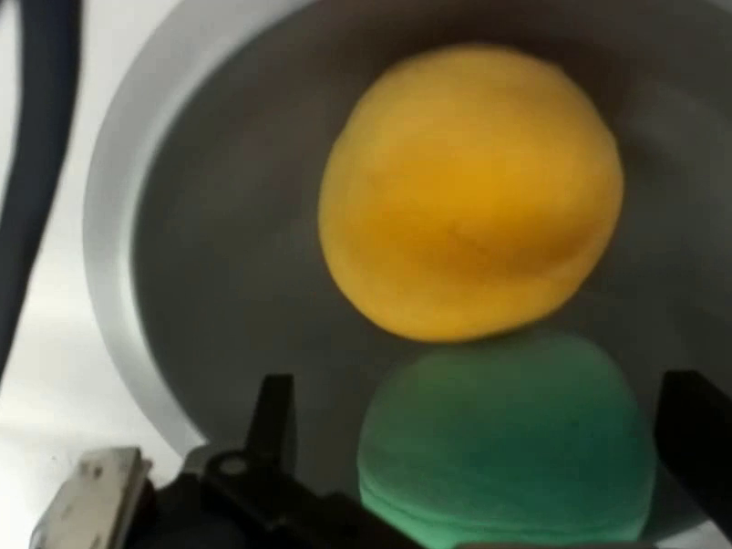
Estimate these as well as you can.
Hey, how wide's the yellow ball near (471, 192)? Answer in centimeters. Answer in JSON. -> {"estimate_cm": 5.6}
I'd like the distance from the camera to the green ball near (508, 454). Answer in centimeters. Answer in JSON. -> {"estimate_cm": 13.3}
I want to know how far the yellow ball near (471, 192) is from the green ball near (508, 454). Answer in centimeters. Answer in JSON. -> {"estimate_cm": 5.2}
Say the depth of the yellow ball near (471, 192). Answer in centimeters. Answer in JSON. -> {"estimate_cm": 11.7}
